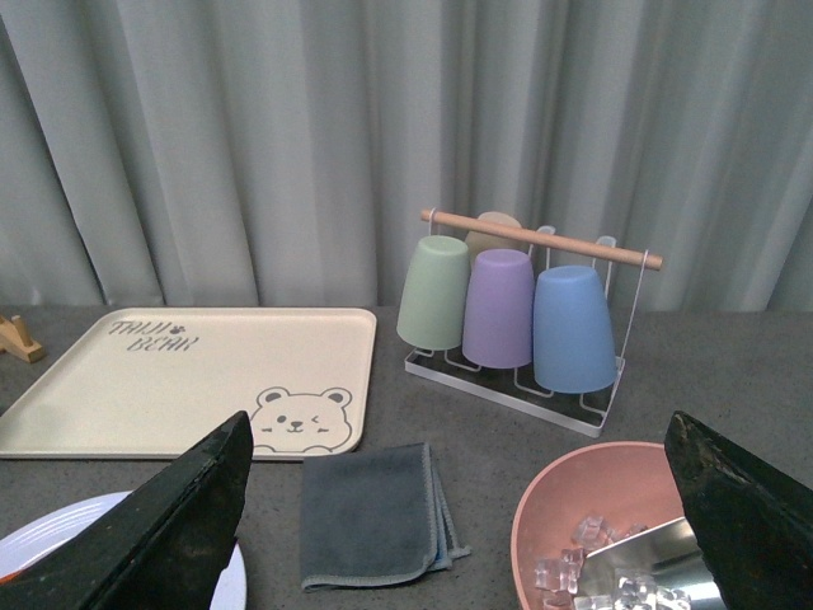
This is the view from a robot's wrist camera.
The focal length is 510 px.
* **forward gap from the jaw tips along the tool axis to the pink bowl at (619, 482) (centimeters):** 19
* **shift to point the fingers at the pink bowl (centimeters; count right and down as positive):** (15, 23)
